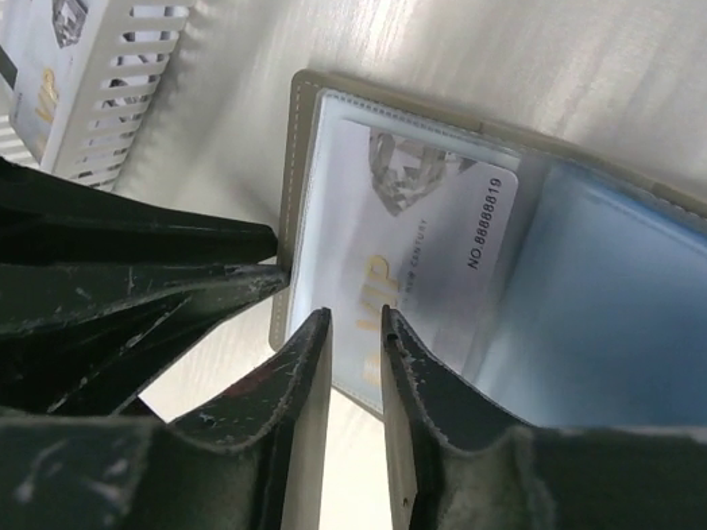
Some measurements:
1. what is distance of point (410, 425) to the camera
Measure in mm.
80
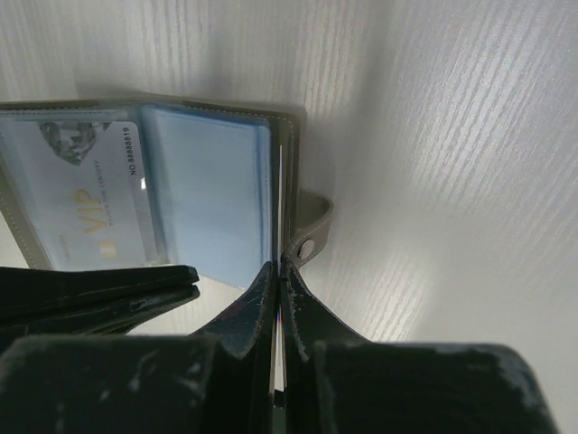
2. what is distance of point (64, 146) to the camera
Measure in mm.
167
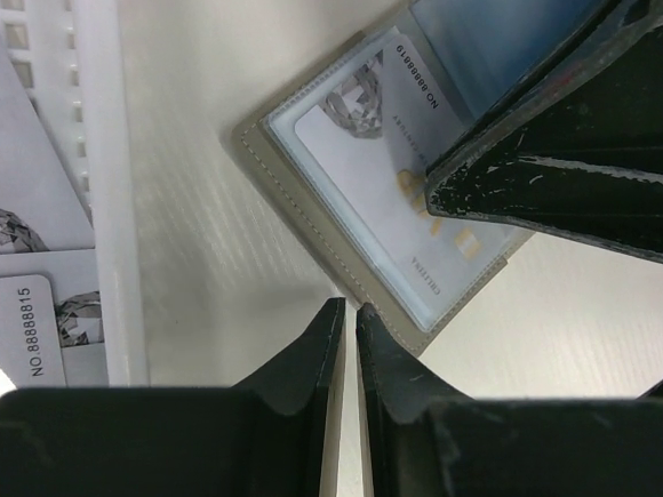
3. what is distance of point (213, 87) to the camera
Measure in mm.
140
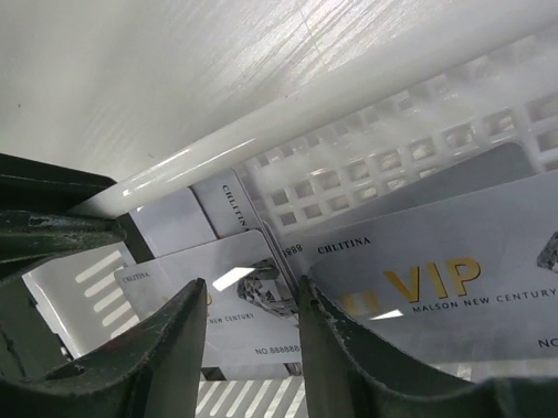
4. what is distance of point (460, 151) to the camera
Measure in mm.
122
